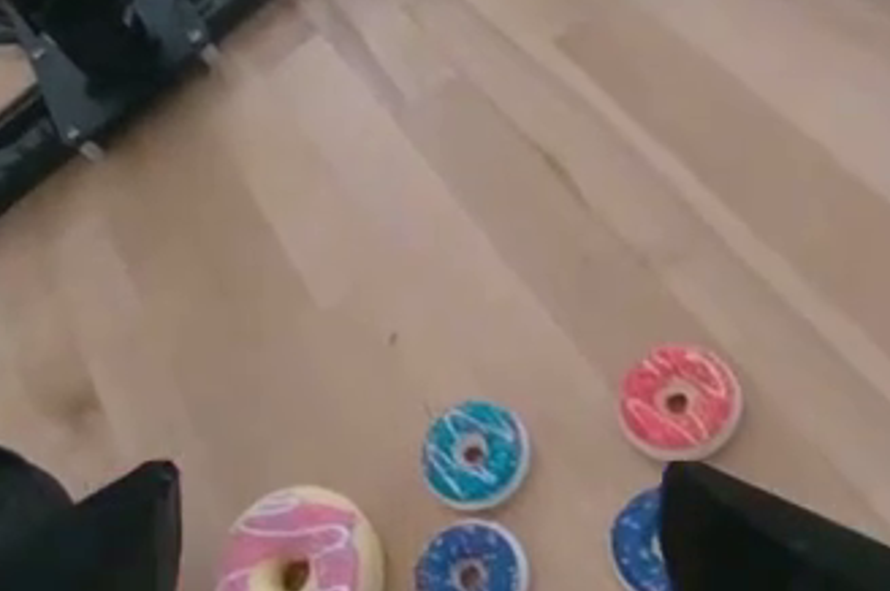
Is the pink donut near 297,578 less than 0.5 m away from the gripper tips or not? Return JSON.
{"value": true}
